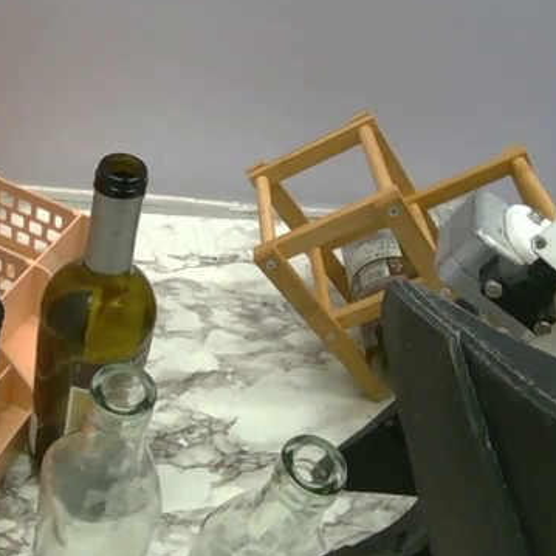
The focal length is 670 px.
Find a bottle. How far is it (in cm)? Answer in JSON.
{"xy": [99, 488], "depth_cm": 30.9}
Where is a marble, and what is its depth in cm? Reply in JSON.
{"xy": [256, 387], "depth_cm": 63.5}
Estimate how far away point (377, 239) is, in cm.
66.9
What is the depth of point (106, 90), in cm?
73.2
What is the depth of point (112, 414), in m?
0.28
